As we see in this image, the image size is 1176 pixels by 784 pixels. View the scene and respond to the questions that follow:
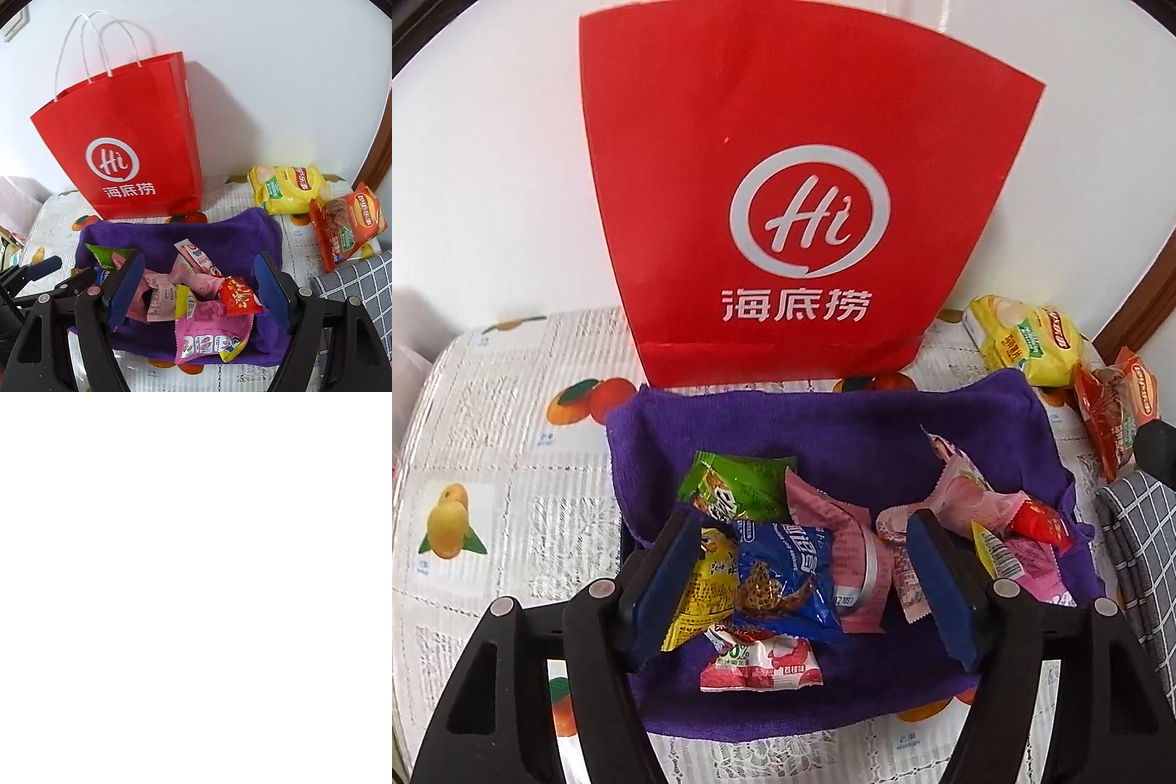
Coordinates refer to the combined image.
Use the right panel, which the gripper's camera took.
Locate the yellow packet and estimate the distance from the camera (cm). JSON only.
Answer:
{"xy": [699, 594], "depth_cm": 14.8}

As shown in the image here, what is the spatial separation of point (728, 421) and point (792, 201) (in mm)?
146

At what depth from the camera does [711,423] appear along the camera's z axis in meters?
0.248

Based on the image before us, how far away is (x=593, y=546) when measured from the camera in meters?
0.208

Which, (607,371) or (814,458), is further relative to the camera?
(607,371)

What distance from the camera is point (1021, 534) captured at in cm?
20.5

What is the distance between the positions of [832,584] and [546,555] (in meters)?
0.192

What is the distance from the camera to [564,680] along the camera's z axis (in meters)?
0.148

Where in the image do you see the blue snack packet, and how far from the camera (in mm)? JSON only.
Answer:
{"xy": [789, 583], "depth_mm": 153}

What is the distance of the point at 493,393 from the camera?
0.887 feet

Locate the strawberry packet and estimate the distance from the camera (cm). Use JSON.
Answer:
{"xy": [759, 663], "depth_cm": 15.5}

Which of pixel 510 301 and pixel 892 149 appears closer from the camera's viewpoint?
pixel 892 149

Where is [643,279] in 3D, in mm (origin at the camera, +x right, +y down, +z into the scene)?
(-84, -68, 204)

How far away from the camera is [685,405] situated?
244 millimetres

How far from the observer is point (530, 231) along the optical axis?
0.847 ft

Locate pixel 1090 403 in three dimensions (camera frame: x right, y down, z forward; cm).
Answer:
(32.2, 0.4, 29.2)

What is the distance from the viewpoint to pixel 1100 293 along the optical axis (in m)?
0.397

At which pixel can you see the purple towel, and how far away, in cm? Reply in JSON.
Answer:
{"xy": [840, 422], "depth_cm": 26.4}

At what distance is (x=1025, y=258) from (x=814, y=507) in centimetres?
38.3

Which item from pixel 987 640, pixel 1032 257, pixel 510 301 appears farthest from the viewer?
pixel 1032 257

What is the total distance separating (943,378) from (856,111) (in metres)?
0.264
